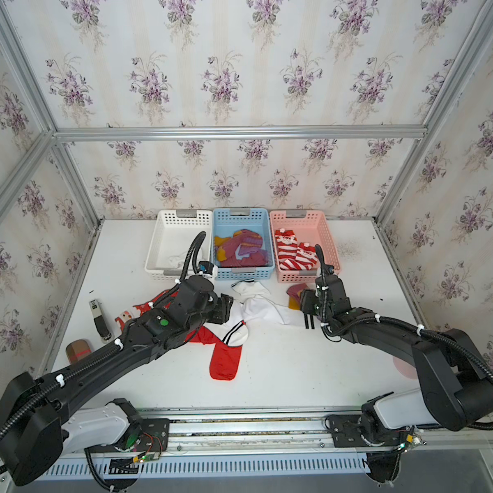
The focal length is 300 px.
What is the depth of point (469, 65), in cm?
80.1
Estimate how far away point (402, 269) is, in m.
1.13
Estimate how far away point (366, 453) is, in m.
0.72
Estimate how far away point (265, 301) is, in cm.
97.1
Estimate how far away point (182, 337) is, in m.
0.59
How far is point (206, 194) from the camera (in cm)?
116.9
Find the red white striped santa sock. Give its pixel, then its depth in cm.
(287, 239), 113.0 cm
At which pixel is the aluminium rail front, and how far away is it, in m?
(197, 434), 0.749 m
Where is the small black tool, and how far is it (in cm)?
(95, 308), 92.2 cm
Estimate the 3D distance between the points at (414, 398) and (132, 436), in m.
0.57
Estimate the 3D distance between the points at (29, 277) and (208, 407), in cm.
63.1
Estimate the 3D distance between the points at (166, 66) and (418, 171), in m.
0.89
